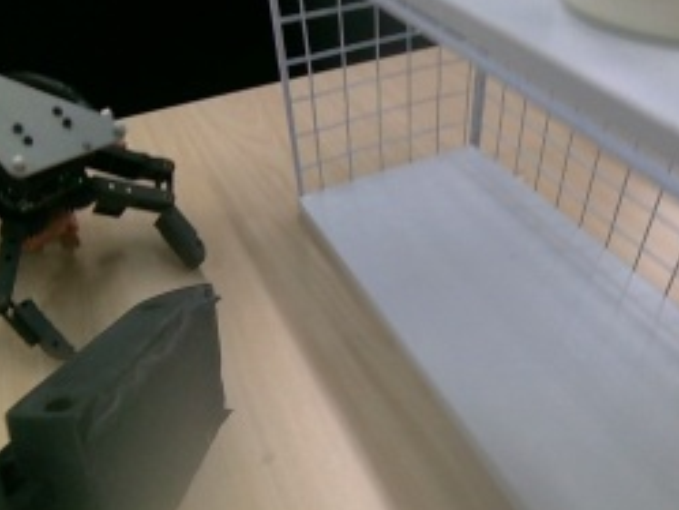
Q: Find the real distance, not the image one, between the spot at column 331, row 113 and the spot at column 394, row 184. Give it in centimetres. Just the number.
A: 15.0
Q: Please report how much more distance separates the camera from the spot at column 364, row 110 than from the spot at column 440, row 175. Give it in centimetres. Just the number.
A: 11.1
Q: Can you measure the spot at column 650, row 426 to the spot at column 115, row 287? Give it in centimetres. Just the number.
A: 33.4
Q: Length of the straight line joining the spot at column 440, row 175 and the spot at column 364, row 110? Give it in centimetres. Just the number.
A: 14.5
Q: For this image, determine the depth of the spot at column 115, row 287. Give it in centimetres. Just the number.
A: 40.9
